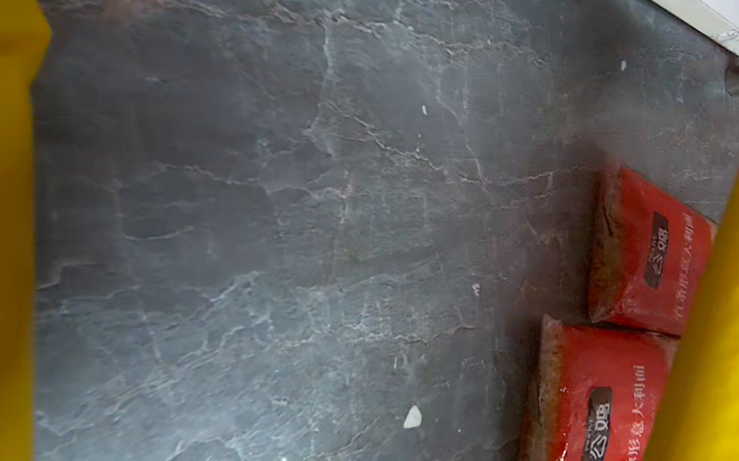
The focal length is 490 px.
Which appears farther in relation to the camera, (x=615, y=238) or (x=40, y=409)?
(x=615, y=238)

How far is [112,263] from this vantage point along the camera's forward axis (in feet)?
0.50

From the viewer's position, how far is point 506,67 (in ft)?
0.78

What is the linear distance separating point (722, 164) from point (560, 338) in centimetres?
27.7

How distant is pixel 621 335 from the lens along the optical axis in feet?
0.84

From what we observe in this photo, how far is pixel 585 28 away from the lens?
274 millimetres

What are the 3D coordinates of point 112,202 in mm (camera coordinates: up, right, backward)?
(8, -71, -153)

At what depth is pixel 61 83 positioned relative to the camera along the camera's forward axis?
0.15 metres

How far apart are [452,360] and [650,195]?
0.496ft

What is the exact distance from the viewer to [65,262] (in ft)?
0.48

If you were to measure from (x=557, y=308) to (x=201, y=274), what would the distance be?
0.595 ft

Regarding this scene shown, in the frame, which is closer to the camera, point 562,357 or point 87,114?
point 87,114

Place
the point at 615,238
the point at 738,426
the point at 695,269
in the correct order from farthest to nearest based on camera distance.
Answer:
the point at 695,269
the point at 615,238
the point at 738,426

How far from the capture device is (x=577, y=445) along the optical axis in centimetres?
22.3

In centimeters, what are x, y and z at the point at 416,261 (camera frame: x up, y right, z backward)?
(-1.2, 2.1, -20.8)

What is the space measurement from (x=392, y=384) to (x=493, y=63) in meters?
0.15

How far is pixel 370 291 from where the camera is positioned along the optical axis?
0.20 metres

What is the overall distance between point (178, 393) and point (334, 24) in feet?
0.42

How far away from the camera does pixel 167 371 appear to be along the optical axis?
0.16 m

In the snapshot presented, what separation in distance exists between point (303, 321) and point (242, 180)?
5.0 centimetres

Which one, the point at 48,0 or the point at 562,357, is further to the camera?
the point at 562,357

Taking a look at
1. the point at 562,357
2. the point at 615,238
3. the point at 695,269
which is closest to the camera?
the point at 562,357

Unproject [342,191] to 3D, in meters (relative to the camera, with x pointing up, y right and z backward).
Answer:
(0.014, -0.009, -0.190)
